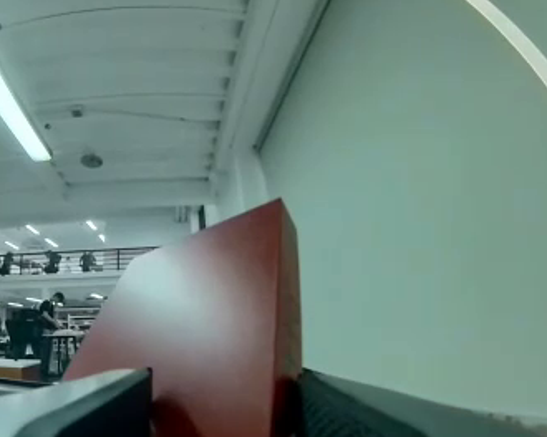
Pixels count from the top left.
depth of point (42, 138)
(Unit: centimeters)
141.4 cm

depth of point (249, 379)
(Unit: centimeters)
8.3 cm

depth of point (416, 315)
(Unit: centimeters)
76.5 cm

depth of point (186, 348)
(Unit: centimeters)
9.8 cm

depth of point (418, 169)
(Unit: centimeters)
79.0 cm

